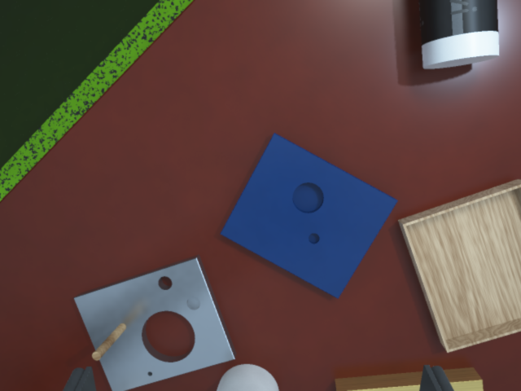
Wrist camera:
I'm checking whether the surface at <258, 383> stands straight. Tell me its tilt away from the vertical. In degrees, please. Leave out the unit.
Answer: 1
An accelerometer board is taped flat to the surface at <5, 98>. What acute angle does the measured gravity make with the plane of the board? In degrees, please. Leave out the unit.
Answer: 0
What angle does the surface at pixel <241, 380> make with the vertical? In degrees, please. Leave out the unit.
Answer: 1
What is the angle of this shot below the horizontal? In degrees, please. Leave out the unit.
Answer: 80
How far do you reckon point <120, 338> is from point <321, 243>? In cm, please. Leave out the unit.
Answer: 19
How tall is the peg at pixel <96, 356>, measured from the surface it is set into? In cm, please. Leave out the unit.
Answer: 5
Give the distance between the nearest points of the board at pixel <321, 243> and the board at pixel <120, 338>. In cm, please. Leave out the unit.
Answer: 3
